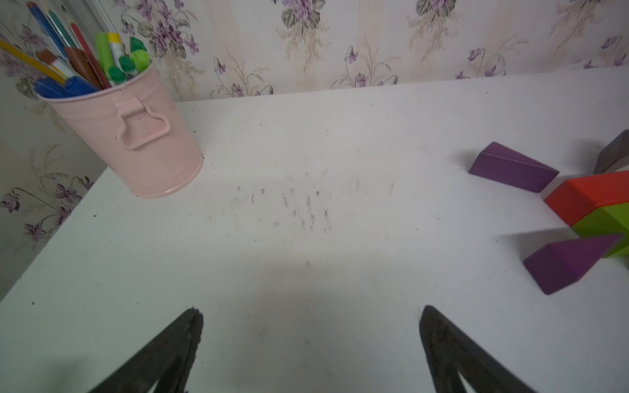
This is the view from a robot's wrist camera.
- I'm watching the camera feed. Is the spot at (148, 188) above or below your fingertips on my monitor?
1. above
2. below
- 1
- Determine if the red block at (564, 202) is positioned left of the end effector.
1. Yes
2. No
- 2
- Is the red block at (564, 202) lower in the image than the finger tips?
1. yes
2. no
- 2
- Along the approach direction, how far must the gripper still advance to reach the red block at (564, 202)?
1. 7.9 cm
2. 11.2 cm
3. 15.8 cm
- 2
